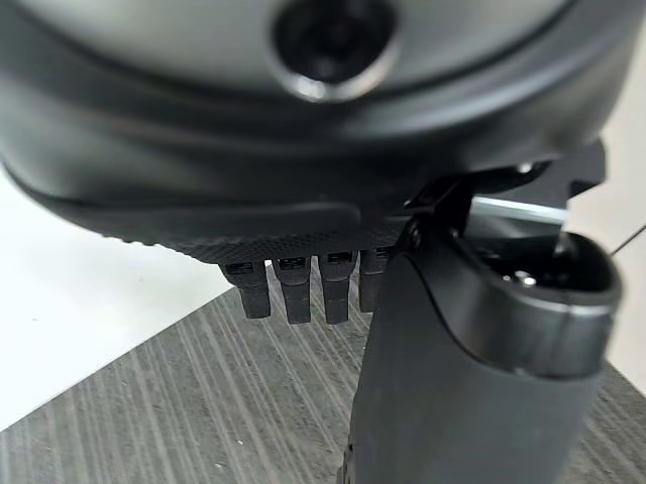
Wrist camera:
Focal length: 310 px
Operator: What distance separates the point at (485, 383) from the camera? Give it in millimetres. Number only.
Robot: 51
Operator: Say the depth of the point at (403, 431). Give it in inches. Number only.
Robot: 2.6
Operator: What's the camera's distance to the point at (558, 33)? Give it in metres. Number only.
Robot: 0.044
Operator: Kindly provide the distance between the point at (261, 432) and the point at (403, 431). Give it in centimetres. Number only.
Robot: 58.6
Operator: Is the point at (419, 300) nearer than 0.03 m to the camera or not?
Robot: No.
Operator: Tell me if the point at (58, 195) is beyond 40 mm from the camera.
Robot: Yes.
